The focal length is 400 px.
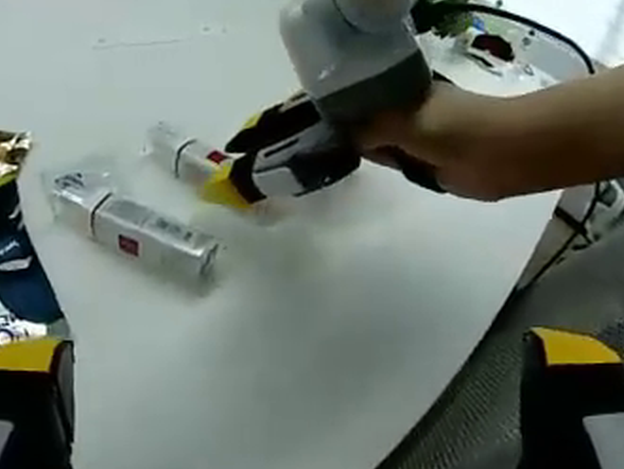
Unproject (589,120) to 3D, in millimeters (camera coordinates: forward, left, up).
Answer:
(163, -144, 50)

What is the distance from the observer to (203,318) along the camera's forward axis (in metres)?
0.242

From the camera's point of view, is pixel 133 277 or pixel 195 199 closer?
pixel 133 277

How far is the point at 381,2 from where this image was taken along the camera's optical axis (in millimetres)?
153

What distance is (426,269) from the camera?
334 mm

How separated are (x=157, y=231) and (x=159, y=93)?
254mm

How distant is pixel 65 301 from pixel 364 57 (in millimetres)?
222

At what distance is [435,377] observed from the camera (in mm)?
256

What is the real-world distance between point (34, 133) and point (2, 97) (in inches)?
3.66

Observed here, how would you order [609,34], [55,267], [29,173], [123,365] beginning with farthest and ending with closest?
1. [609,34]
2. [29,173]
3. [55,267]
4. [123,365]

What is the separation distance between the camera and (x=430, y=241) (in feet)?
1.198

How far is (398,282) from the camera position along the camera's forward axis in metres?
0.315

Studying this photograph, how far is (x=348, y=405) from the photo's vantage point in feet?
0.743

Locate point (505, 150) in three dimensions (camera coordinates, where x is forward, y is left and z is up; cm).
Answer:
(18.7, -10.1, 4.0)

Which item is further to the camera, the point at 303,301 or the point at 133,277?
the point at 303,301

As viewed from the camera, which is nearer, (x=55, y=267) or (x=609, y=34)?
(x=55, y=267)

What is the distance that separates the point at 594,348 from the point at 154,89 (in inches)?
18.53

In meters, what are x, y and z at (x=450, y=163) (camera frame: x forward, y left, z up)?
(0.208, -0.077, 0.037)

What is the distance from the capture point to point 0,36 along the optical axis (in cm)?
41.6

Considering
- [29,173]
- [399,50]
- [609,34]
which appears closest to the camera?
[399,50]

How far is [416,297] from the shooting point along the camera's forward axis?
30.7 cm

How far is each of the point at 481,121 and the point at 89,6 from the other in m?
0.751

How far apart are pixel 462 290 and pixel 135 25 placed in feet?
2.070
